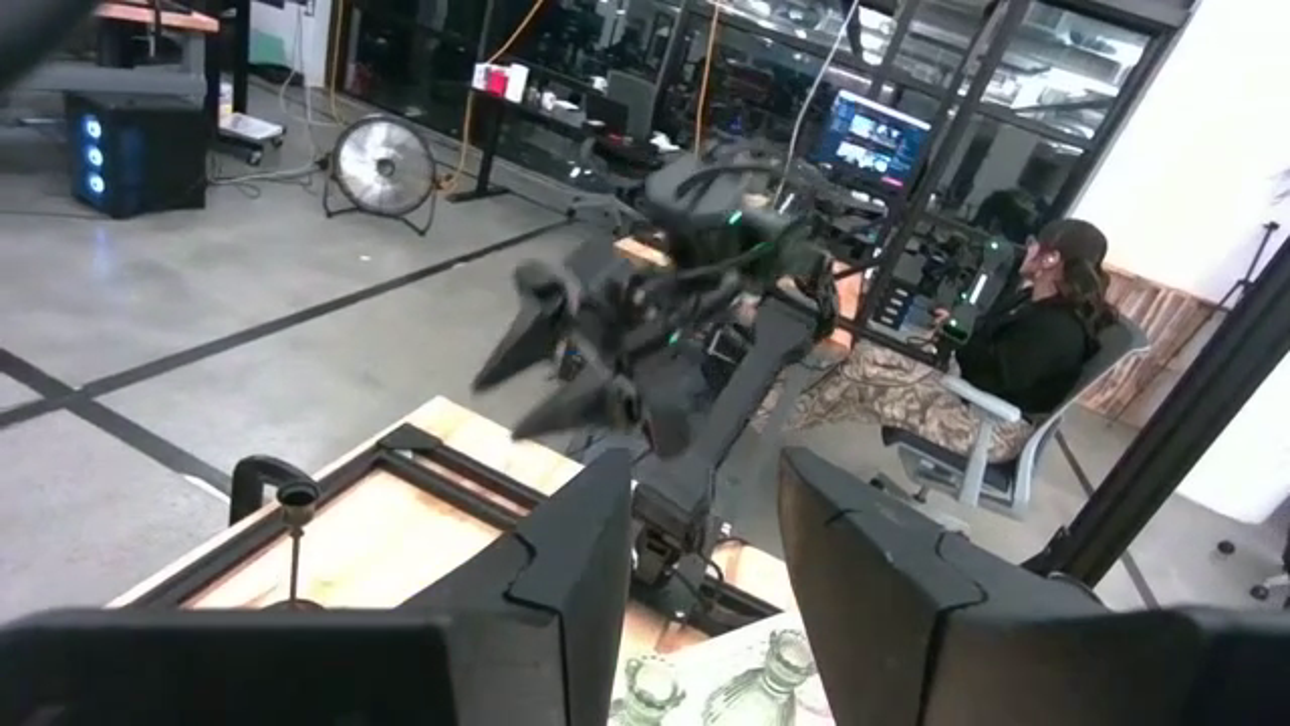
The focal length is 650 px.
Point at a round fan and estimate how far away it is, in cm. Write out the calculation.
Position in the image: (383, 160)
Edges: (376, 213), (396, 117)
Span in pixels = sqrt((396 - 376)^2 + (213 - 117)^2) = 98 px
Actual span ≈ 57.5 cm
Distance from the camera = focal length * actual span / span in pixels = 650 * 57.5 / 98 = 381.4 cm
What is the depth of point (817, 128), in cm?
326.0
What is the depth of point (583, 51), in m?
4.672
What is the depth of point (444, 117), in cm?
515.4
